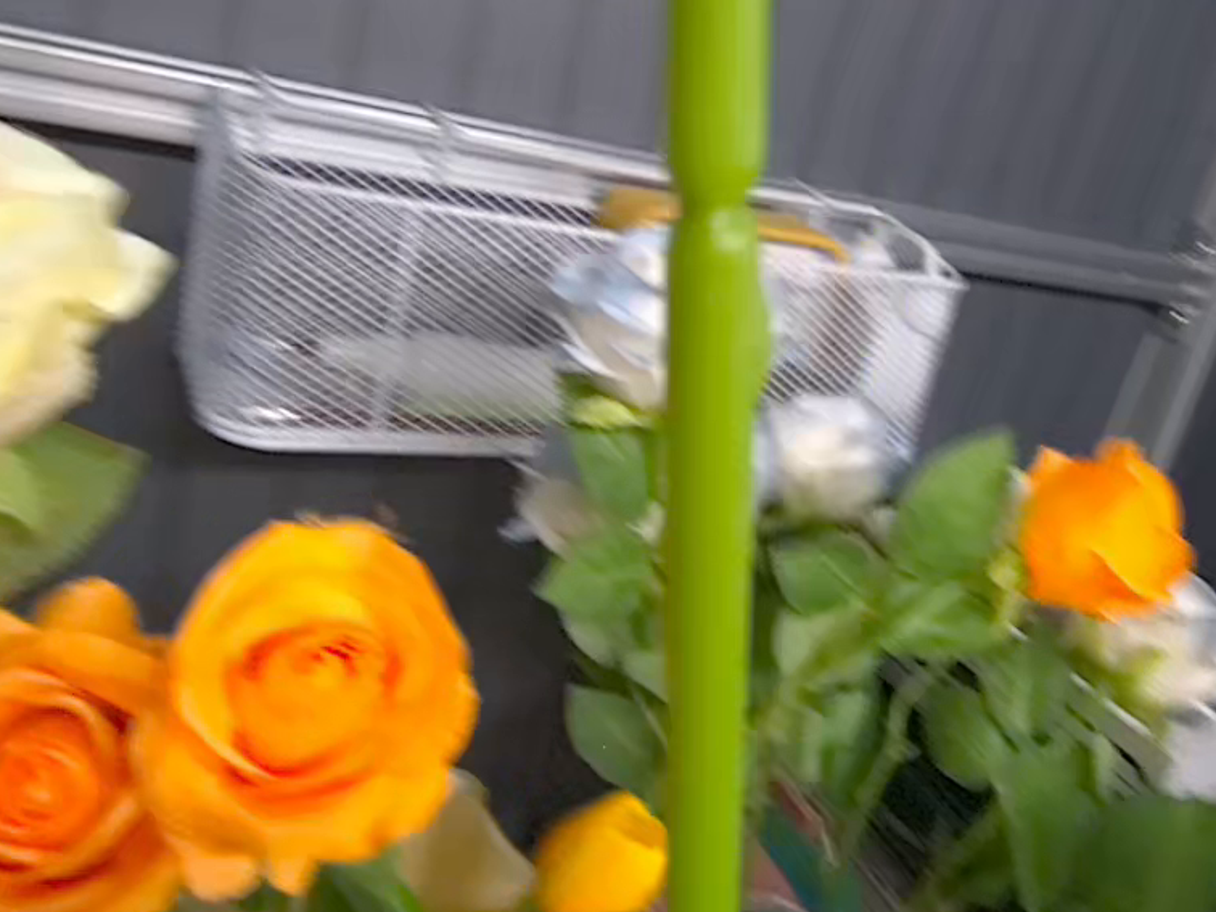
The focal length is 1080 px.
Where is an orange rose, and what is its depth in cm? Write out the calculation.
Location: (311, 729)
Opposite edges: (225, 560), (373, 857)
Apparent size = sqrt((373 - 225)**2 + (857 - 560)**2) = 332 px
Physical size ~ 6.4 cm
Distance from the camera = focal length * physical size / apparent size = 1080 * 6.4 / 332 = 20.8 cm
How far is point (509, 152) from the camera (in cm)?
53.3
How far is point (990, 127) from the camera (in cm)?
71.8
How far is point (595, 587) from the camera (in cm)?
37.5
